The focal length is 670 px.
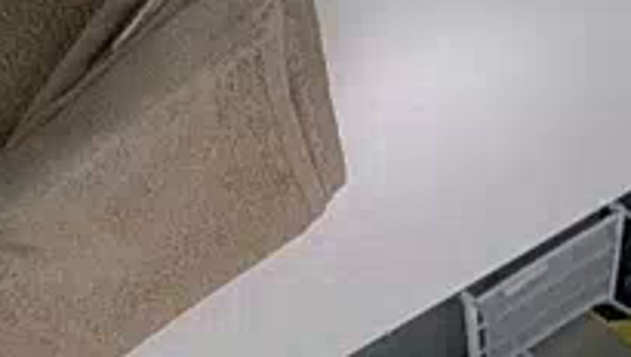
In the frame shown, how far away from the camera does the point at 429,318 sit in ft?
6.599

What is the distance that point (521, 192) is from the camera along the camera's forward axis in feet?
1.563

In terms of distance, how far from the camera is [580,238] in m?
2.058

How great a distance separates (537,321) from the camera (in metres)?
2.167

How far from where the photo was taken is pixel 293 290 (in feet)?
1.338

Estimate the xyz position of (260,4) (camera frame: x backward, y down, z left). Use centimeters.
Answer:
(-19.7, -5.1, 1.7)

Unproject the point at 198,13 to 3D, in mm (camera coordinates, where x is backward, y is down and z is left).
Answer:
(-193, -48, 34)

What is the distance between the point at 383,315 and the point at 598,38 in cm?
21.9

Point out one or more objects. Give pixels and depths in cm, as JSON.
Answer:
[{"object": "towel", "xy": [167, 189], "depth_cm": 22.0}]

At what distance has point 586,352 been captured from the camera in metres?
2.241

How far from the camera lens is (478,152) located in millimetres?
435

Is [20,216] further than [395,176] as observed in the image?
No

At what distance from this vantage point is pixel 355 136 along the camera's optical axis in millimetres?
376

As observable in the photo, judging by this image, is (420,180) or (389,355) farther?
(389,355)

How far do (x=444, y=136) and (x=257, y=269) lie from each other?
13.6 centimetres

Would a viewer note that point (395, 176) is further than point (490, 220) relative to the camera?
No

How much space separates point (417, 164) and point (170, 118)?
238 millimetres

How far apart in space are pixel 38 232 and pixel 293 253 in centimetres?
21.3
